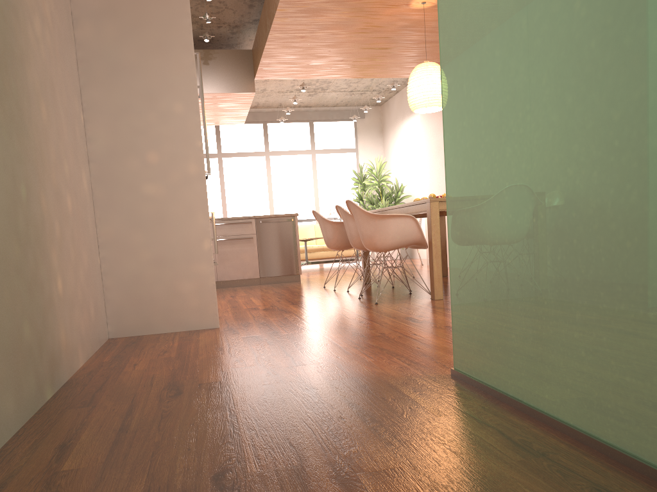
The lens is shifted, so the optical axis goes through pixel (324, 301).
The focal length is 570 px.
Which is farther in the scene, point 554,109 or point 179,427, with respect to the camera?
point 179,427

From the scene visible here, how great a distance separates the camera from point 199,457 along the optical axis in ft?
5.03

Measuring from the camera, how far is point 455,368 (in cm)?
219

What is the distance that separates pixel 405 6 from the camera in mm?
5652

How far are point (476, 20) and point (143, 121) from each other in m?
2.49

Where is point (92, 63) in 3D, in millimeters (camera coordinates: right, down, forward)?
(-1454, -1492, 3547)

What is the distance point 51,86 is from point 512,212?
2348 mm

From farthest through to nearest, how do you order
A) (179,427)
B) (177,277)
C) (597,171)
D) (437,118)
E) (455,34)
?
(437,118), (177,277), (455,34), (179,427), (597,171)

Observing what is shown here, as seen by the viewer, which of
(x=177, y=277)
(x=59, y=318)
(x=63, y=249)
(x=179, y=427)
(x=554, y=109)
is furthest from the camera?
(x=177, y=277)

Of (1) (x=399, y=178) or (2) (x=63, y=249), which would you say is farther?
(1) (x=399, y=178)

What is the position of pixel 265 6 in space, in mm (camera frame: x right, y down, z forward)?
(-635, -3214, 6177)

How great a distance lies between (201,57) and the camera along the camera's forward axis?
7.66m

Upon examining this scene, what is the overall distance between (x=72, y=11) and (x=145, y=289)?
177 centimetres

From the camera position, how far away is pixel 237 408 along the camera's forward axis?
1960mm

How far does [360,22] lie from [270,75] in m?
2.03

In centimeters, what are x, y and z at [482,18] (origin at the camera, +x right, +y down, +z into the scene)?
(49, -88, 175)

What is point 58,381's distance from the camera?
2429mm

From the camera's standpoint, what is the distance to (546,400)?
5.25 feet

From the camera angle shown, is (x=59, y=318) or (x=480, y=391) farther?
(x=59, y=318)

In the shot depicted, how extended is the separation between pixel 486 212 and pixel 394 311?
2289 mm

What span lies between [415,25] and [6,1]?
4.95 m

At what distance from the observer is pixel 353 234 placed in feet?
17.5

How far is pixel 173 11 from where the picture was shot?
143 inches
